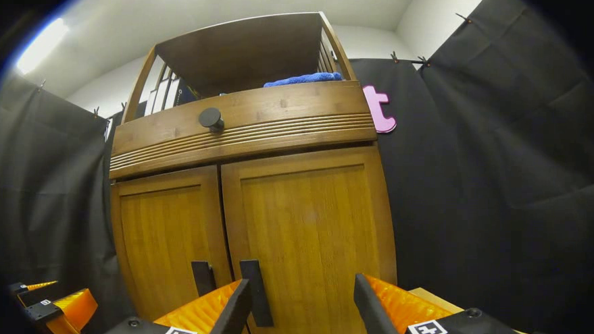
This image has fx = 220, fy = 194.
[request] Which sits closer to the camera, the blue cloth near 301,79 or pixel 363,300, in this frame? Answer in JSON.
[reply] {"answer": "pixel 363,300"}
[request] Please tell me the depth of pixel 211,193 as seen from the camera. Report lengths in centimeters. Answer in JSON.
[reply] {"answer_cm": 36.7}
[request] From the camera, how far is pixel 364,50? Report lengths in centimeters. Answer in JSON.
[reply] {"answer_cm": 117.1}
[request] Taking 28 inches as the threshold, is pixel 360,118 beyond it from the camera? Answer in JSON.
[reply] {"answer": false}
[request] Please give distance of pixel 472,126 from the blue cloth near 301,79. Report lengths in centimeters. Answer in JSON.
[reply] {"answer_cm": 85.8}
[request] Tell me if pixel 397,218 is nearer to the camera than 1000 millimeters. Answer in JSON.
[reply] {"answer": true}
